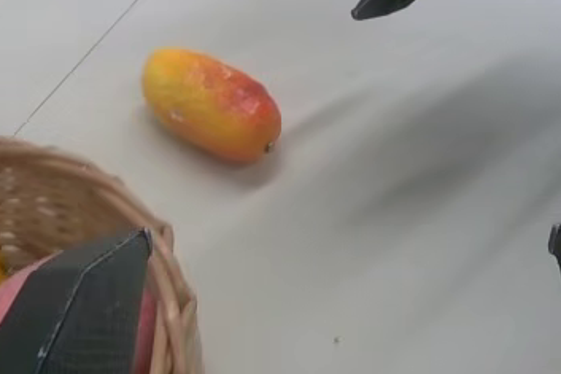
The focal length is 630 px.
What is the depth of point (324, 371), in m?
0.28
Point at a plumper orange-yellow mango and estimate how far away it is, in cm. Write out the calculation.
Pixel: (208, 102)
Edge pixels: (190, 142), (229, 66)
Apparent size = √((229 − 190)² + (142 − 66)²) = 85 px
Real size ≈ 5.4 cm
Distance = focal length × real size ÷ apparent size = 630 × 5.4 ÷ 85 = 40.0 cm
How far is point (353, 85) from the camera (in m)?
0.44
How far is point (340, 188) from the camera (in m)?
0.36
